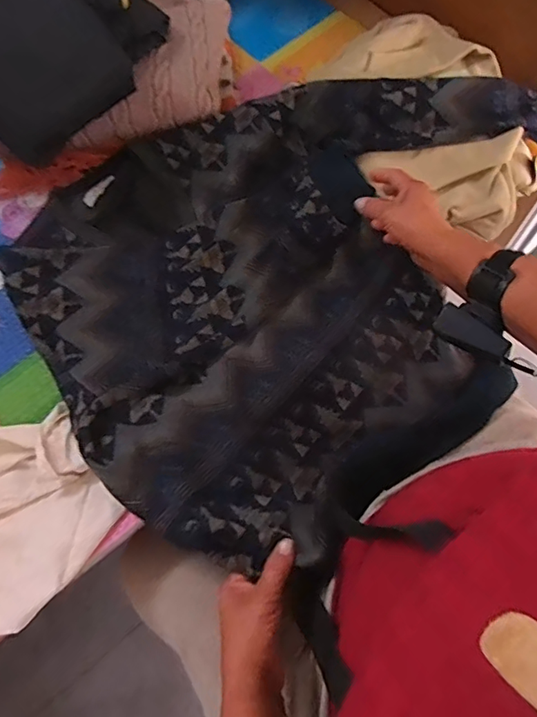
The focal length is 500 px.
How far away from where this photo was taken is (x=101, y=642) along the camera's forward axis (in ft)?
3.595

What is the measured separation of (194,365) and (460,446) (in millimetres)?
319

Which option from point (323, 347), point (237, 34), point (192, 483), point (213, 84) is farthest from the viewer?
point (237, 34)

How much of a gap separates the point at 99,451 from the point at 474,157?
1.828 feet

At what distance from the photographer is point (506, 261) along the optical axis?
0.423 m

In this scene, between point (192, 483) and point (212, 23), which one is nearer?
point (192, 483)

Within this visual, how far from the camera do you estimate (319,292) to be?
611 mm

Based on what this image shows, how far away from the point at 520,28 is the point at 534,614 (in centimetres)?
72.1

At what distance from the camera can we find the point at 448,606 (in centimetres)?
29.5

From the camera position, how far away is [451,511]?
371mm

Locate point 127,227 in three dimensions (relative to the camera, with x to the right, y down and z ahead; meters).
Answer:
(-0.191, -0.181, 0.676)

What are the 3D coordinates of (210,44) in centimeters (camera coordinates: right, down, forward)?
(-8.4, -44.7, 65.7)

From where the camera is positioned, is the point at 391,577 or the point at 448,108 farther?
the point at 448,108

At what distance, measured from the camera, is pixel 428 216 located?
0.478 m

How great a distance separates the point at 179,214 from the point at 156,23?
26.1cm

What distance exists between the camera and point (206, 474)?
21.53 inches

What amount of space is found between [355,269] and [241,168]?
0.221 m

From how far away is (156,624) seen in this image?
0.597 meters

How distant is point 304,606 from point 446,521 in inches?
8.78

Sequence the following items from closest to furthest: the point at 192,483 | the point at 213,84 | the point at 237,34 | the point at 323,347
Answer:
1. the point at 192,483
2. the point at 323,347
3. the point at 213,84
4. the point at 237,34

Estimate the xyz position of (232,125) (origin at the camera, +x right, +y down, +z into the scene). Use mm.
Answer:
(-51, -325, 656)

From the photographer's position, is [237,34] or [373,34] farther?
[237,34]

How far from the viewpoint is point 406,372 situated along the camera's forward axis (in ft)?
1.915
